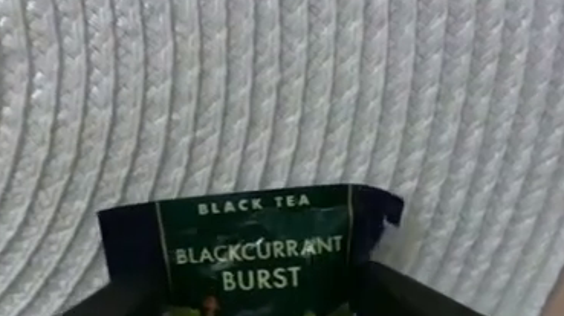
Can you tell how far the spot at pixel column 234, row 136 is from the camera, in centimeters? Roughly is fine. The distance between the lens and the spot at pixel column 234, row 136 is 10 cm.
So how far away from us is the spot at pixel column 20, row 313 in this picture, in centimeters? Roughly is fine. From the lens, the spot at pixel column 20, row 313 is about 10 cm away.
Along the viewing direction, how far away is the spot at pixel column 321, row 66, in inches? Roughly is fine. From the viewpoint of this photo, the spot at pixel column 321, row 66 is 4 in away.
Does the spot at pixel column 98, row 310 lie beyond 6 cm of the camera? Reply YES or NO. YES
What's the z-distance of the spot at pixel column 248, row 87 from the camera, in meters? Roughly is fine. Measured from the camera, the spot at pixel column 248, row 87 is 0.10 m away.
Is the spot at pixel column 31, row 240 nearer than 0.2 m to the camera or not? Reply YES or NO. YES
